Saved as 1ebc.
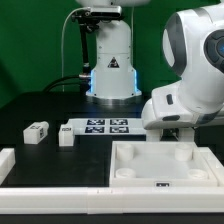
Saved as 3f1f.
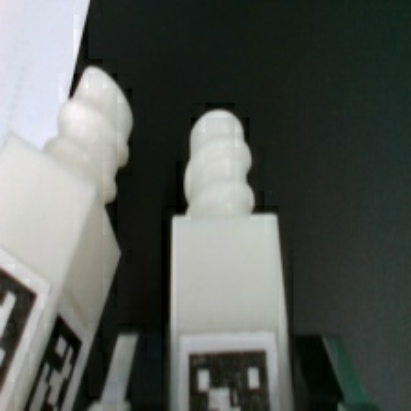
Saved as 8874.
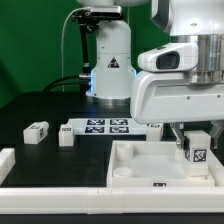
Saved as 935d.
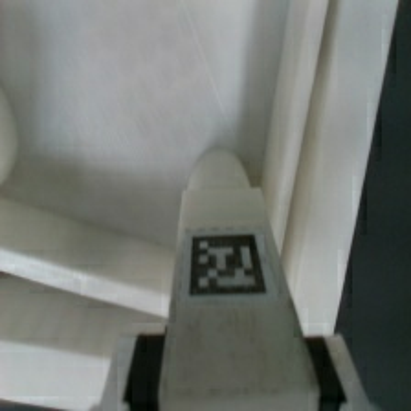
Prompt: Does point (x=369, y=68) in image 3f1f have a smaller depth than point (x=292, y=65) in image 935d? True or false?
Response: False.

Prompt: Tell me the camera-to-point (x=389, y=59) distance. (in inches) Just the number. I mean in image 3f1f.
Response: 5.5

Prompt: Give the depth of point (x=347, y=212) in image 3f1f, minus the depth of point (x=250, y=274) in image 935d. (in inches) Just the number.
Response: 1.6

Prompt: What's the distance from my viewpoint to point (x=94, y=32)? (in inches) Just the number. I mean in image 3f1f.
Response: 5.3

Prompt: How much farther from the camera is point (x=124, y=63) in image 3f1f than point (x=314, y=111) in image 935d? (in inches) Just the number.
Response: 0.8

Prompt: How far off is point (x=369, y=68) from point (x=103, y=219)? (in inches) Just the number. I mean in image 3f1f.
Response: 4.9

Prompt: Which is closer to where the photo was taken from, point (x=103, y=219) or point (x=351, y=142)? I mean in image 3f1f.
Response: point (x=103, y=219)

